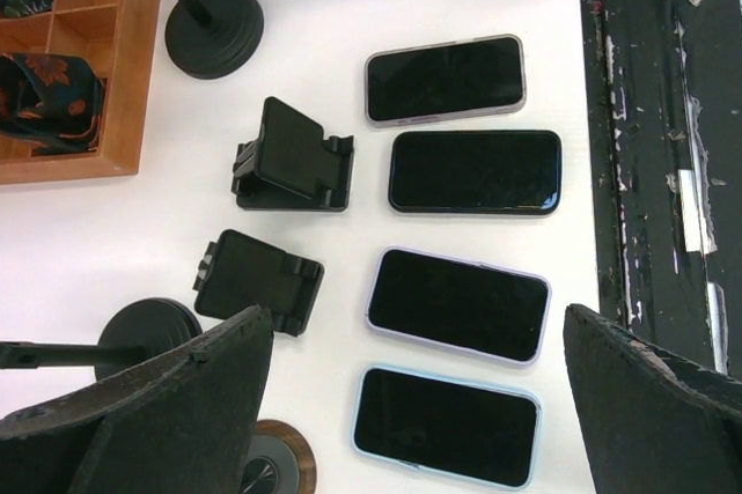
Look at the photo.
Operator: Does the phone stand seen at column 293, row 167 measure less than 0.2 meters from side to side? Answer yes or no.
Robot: yes
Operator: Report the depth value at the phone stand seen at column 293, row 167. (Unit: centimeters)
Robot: around 41.7 centimeters
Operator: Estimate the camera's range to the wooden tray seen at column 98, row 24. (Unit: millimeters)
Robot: around 545 millimeters
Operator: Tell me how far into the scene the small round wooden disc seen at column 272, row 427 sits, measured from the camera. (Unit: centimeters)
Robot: around 44.0 centimeters
